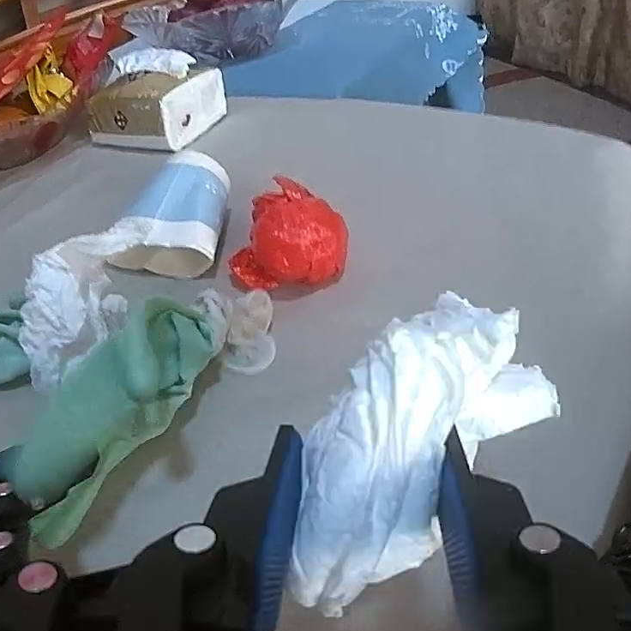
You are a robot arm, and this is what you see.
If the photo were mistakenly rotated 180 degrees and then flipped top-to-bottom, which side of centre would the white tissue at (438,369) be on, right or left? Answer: left
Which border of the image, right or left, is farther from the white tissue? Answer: left
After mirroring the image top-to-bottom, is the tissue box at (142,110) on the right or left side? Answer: left
